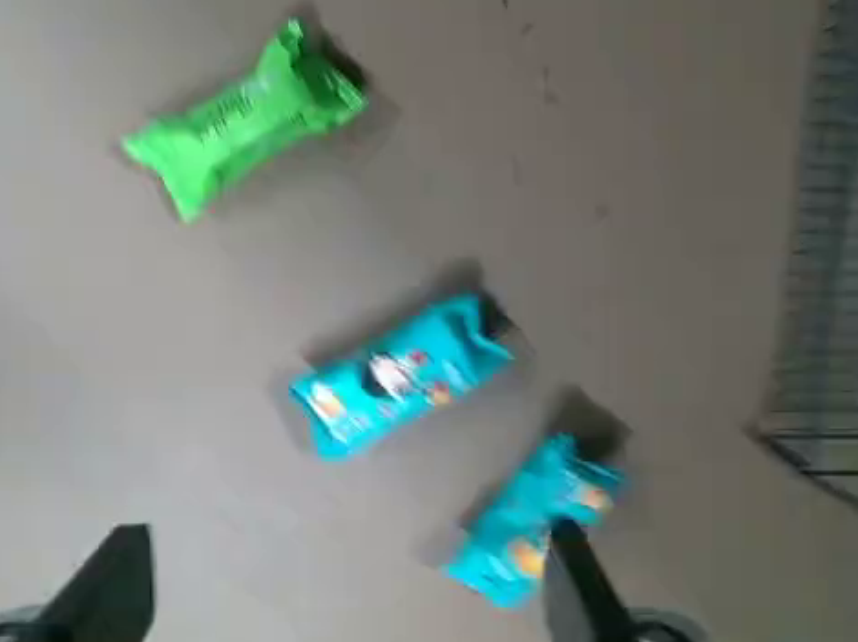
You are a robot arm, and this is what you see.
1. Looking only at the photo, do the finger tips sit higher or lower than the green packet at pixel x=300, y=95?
The finger tips are lower in the photo.
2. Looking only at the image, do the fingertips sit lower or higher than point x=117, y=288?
The fingertips are lower in the image.
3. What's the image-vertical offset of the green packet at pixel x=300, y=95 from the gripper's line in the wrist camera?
Looks like 132 mm up.
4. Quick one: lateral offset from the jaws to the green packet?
About 42 mm left.
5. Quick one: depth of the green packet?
Around 378 mm.
